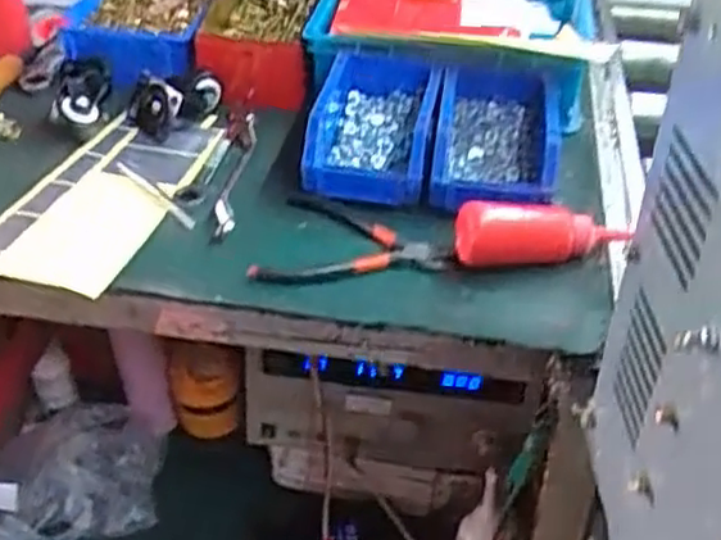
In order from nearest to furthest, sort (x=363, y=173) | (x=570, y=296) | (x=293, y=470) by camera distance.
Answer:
(x=570, y=296), (x=363, y=173), (x=293, y=470)

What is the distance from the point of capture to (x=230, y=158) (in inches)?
32.27

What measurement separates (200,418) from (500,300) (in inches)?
20.59

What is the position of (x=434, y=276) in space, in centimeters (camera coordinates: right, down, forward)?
(5.7, 0.5, 67.9)

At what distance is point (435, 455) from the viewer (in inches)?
40.26

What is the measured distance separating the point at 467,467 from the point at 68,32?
2.122 feet

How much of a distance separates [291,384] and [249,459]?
0.196 m

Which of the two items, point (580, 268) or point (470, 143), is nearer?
point (580, 268)

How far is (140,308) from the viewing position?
66.2 centimetres

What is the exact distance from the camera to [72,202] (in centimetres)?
77.3

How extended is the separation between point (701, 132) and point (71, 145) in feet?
2.012

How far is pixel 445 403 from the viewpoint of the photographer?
97.5 cm

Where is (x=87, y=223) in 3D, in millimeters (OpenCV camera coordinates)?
(-240, -41, 770)

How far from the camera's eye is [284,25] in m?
0.986

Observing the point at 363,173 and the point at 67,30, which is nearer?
the point at 363,173

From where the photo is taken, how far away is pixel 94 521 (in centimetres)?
101.7

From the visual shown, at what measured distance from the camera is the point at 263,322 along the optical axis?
64.8 cm

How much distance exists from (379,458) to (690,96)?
720 mm

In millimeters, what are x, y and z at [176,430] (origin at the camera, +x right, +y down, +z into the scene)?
(-238, 207, 1139)

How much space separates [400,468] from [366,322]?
457mm

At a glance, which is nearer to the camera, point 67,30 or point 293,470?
point 67,30

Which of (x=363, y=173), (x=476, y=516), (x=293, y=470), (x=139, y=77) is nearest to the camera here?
(x=363, y=173)

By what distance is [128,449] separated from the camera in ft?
3.424
